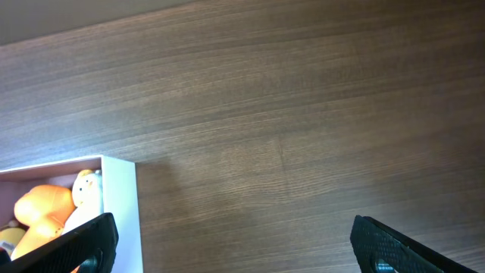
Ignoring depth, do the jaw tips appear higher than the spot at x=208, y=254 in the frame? yes
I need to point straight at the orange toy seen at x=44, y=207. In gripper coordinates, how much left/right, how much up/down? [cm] left: 26.5 centimetres and down: 15.3 centimetres
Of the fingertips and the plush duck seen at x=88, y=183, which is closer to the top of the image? the plush duck seen at x=88, y=183
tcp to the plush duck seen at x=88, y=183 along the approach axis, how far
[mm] 219 millimetres
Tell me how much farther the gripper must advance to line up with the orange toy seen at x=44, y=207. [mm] 184 millimetres
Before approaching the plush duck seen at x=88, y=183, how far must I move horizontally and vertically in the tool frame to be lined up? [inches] left: 8.7 inches and down: 5.4 inches
